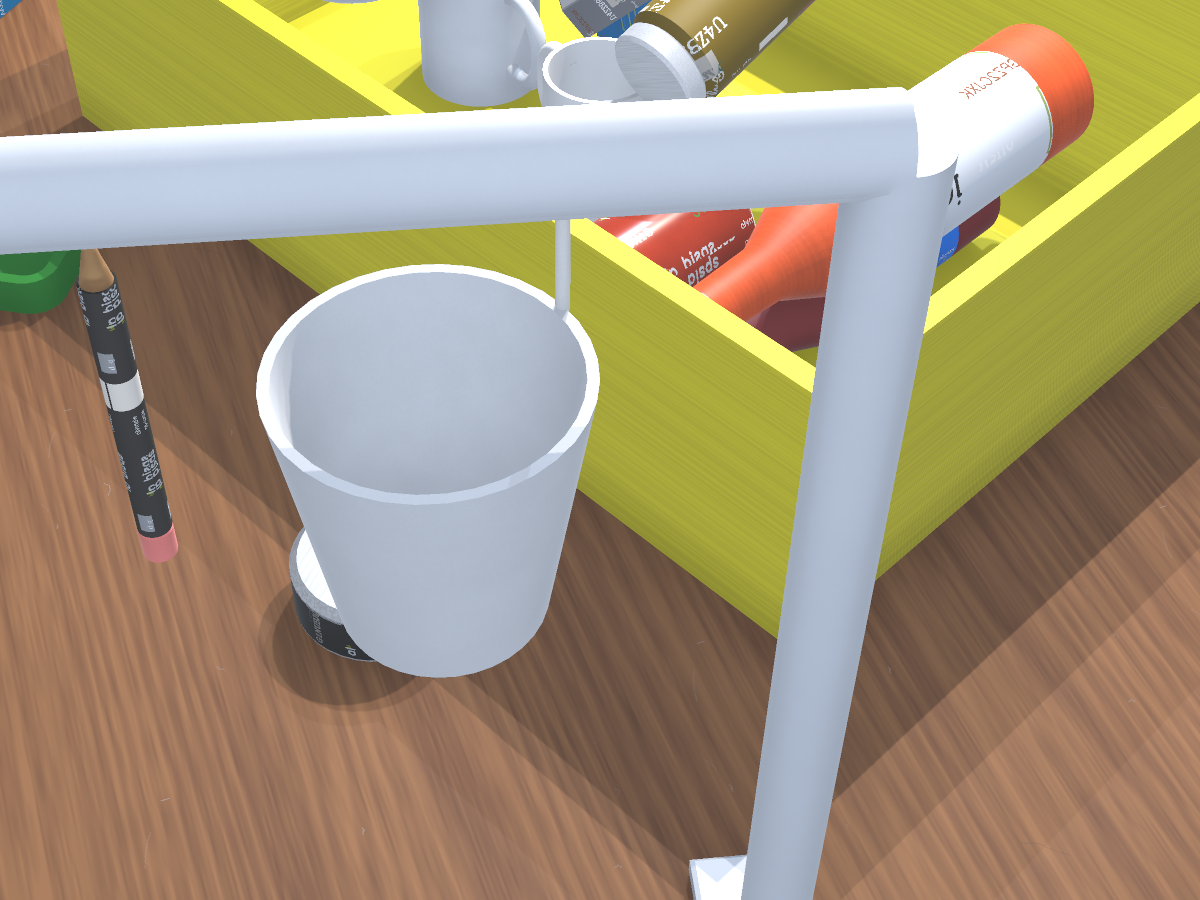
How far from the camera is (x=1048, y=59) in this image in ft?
3.340

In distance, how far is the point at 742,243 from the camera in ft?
3.409

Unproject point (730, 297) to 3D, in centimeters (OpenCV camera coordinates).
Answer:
(6.4, -7.5, 91.0)

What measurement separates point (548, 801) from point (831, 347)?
1.389ft

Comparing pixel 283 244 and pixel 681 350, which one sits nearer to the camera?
pixel 681 350

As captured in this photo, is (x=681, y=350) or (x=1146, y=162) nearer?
(x=681, y=350)

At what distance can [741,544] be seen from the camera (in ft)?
2.910

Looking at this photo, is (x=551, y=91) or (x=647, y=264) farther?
(x=551, y=91)

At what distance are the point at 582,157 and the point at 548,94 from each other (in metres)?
0.668

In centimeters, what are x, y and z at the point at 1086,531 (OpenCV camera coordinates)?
(25.2, 4.2, 96.0)

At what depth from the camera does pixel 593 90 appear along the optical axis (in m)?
1.118

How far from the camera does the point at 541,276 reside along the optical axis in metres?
0.891

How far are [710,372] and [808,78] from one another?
455 millimetres

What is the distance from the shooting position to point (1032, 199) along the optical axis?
114.1 centimetres

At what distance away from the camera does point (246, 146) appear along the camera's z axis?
16.05 inches

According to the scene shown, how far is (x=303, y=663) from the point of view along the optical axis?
893mm

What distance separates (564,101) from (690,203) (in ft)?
2.131
